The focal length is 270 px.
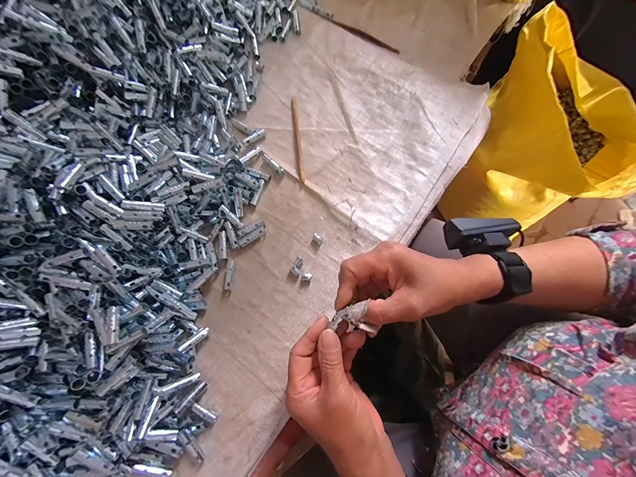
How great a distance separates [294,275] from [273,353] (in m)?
0.099

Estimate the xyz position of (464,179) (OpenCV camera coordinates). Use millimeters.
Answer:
(293, -119, 537)

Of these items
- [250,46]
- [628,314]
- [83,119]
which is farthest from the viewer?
[250,46]

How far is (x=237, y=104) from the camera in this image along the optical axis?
1.313 feet

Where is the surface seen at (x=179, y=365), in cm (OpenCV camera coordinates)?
(-16.3, 15.0, 31.6)

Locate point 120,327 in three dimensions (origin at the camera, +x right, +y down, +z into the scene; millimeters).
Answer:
(-212, 96, 287)

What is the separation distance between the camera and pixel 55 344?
301 millimetres

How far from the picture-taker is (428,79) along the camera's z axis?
0.409 meters

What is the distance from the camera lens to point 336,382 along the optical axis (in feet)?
0.775

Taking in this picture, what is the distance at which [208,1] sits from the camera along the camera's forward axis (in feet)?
1.270

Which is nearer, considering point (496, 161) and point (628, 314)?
point (628, 314)

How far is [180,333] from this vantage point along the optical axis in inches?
13.02

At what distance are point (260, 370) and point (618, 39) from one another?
32.48 inches

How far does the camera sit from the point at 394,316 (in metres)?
0.231

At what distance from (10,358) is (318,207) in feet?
1.261

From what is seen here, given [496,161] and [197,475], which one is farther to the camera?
[496,161]

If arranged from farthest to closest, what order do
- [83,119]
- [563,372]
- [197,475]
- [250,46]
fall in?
[250,46], [83,119], [197,475], [563,372]

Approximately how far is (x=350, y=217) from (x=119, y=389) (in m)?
0.330

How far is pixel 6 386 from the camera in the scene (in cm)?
27.1

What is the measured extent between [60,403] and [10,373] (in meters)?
0.060

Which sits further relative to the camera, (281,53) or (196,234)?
(281,53)

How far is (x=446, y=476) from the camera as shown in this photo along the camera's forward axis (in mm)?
246

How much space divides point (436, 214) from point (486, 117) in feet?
1.523
